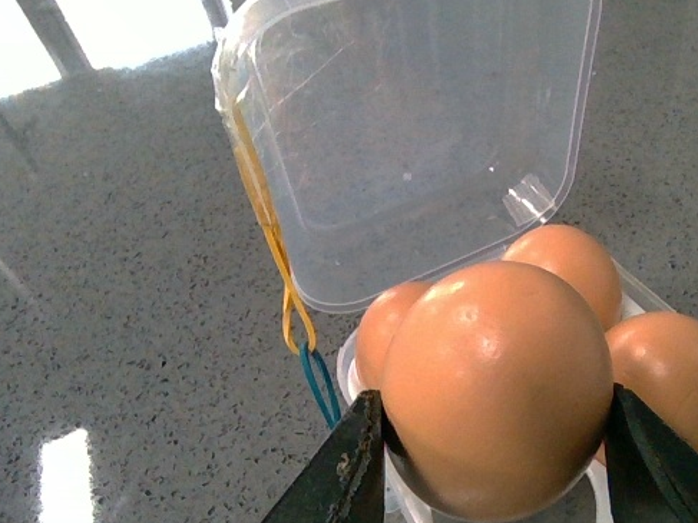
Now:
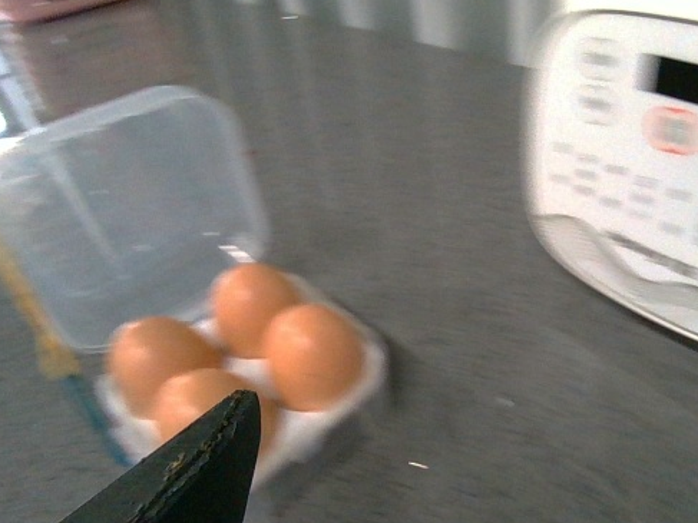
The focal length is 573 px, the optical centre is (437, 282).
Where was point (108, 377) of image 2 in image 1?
[344, 353]
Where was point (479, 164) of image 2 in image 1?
out of view
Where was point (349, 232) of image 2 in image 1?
[633, 195]
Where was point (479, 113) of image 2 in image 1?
out of view
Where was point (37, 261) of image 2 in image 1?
[284, 176]
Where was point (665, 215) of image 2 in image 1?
out of view
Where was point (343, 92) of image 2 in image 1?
[604, 14]
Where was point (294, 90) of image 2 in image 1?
hidden
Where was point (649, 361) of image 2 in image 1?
out of view
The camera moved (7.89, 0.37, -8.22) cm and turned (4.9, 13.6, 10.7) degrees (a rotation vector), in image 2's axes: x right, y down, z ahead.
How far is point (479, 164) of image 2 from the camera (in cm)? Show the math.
Same point in image 1: out of view, so can't triangulate
Depth by eye ~ 43.2 cm
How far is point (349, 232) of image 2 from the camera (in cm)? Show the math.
Same point in image 1: (633, 195)
Lens distortion: small
Corrected for the turn = (633, 195) rotated by (-4.9, -13.6, -10.7) degrees = (476, 227)
Shift in x = 476 - 349 = 127 px
Pixels from centre = 476 - 437 = 39 px
Depth = (focal length * move right - pixels from centre * move ahead) / shift = (573 * 7.89 - 39 * (-8.22)) / 127 = (4520.97 - (-320.58)) / 127 = 4841.55 / 127 = 38.1 cm
